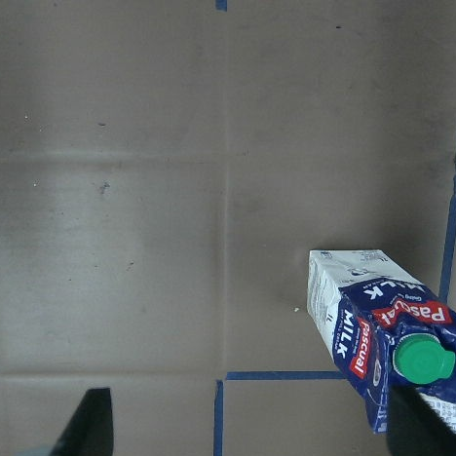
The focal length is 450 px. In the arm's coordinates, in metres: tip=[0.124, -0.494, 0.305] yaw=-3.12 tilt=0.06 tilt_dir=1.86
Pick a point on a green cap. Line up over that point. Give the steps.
Green cap: pixel (422, 361)
Going straight down, the gripper lands at: (222, 245)
Offset right in the picture ~ 0.119 m
Offset up in the picture ~ -0.044 m
Picture right, in the arm's axes = (cos(yaw), sin(yaw)) = (cos(-3.12), sin(-3.12)) = (-1.000, -0.022)
Picture up, in the arm's axes = (-sin(yaw), cos(yaw)) = (0.022, -1.000)
Move = offset right * picture right + offset up * picture up = 0.119 * (-1.000, -0.022) + (-0.044) * (0.022, -1.000) = (-0.120, 0.041) m
Target = tip + move = (0.124, -0.494) + (-0.120, 0.041) = (0.004, -0.453) m
Length of the move = sqrt((-0.120)**2 + 0.041**2) = 0.127 m
Already lined up (within 0.02 m)? 0.127 >= 0.02, so no
